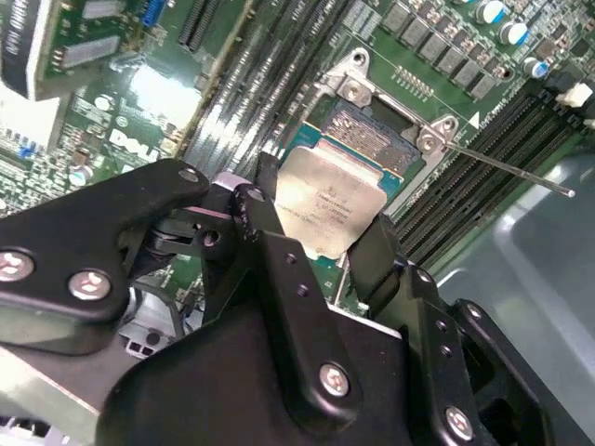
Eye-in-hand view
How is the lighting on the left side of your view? It is bright, with a washed-out patch of glare on the circuit board.
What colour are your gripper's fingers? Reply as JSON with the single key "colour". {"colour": "black"}
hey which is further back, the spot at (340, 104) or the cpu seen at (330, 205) The spot at (340, 104), it's more distant.
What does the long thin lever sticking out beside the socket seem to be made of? It seems to be made of metal.
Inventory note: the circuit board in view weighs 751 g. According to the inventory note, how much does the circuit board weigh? 751 g
